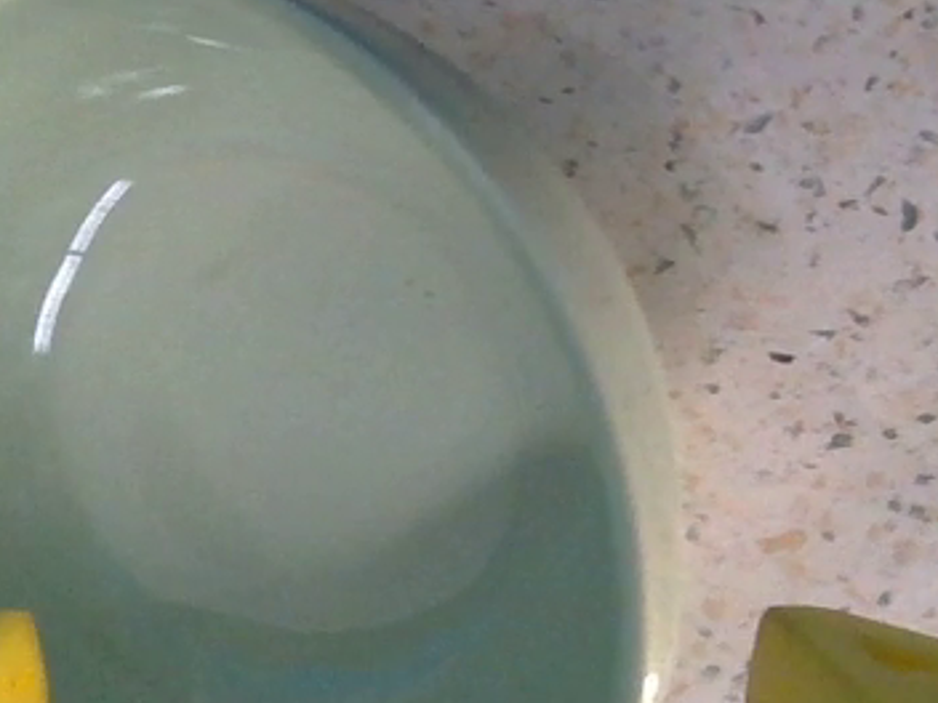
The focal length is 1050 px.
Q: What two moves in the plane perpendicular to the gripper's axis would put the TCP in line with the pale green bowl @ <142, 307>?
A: 2.0 inches left, then 1.1 inches down
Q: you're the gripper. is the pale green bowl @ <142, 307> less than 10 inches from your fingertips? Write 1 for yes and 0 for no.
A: 1
